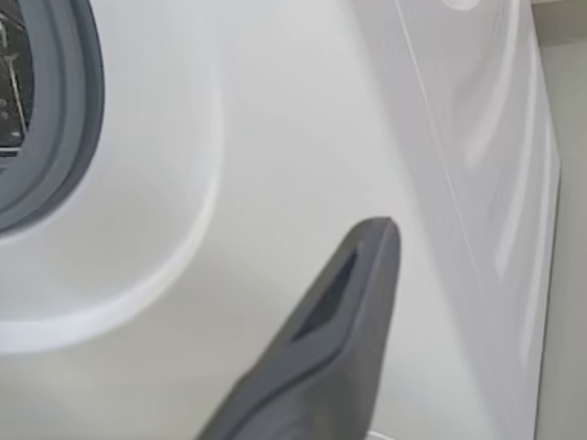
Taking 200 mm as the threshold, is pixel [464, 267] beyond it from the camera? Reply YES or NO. YES
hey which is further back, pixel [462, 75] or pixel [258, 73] pixel [462, 75]
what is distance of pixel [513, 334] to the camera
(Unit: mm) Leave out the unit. 519
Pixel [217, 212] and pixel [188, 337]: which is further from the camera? pixel [188, 337]
